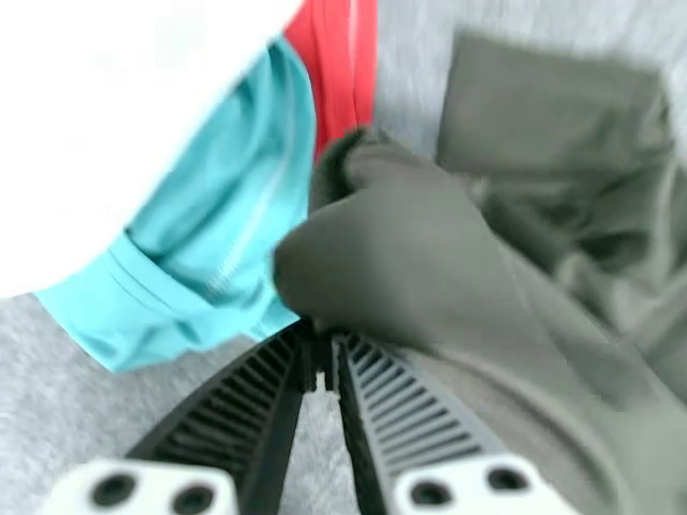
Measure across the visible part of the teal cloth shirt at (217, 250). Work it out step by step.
True span ≈ 13.3 cm
Edge pixels: (107, 367), (312, 151)
Span in pixels = sqrt((312 - 107)^2 + (367 - 151)^2) = 298 px
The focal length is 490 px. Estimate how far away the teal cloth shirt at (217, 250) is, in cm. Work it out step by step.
Distance = focal length * true span / span in pixels = 490 * 13.3 / 298 = 21.9 cm
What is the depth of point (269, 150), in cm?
20.9
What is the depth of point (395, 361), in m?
0.11
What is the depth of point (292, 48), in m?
0.21
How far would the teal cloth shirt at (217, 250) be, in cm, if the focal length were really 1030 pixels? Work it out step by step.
Distance = focal length * true span / span in pixels = 1030 * 13.3 / 298 = 46.0 cm
